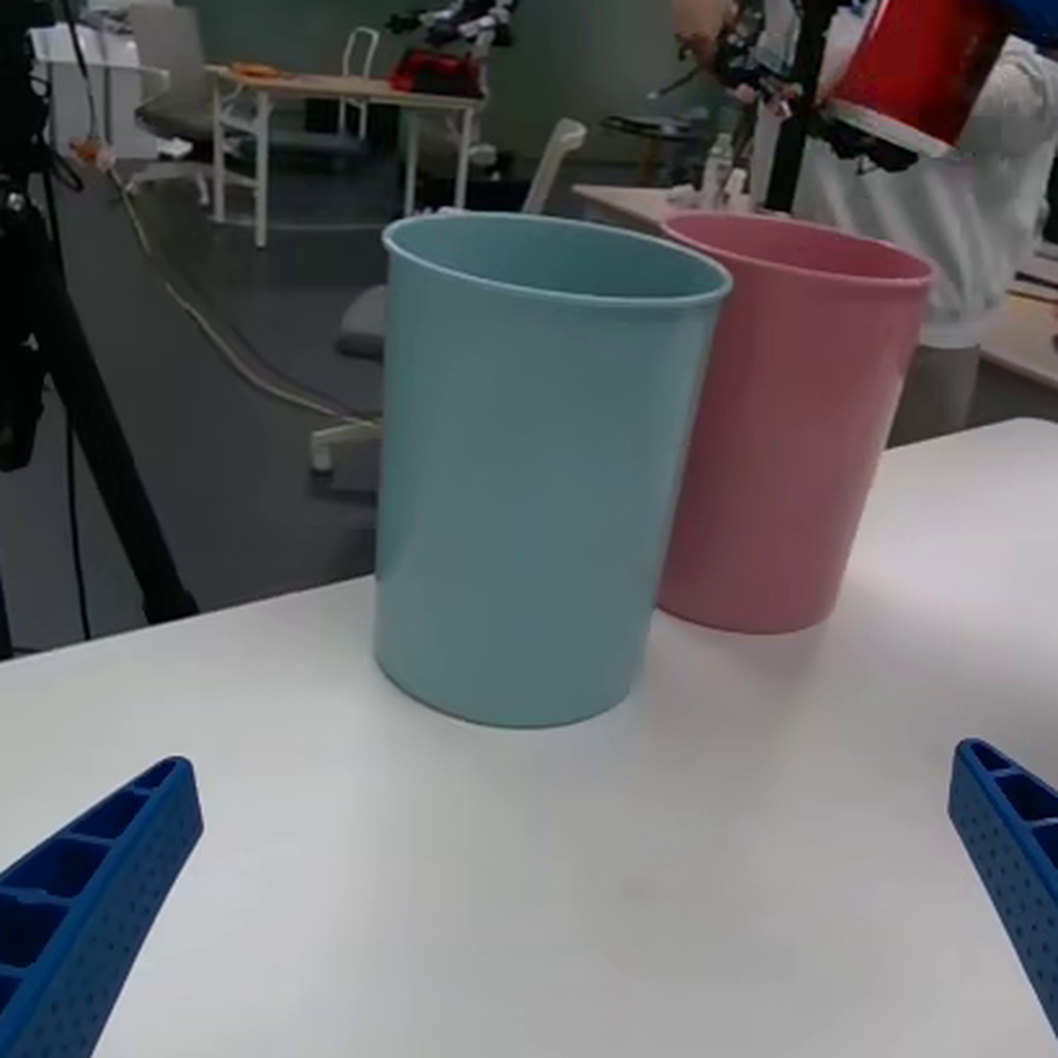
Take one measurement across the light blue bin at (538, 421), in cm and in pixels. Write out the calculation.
Real size ≈ 24.1 cm
Edge pixels: (543, 725), (559, 222)
Apparent size = √((559 - 543)² + (725 - 222)²) = 503 px
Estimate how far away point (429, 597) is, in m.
0.429
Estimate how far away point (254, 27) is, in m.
4.813
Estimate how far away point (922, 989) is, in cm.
36.3
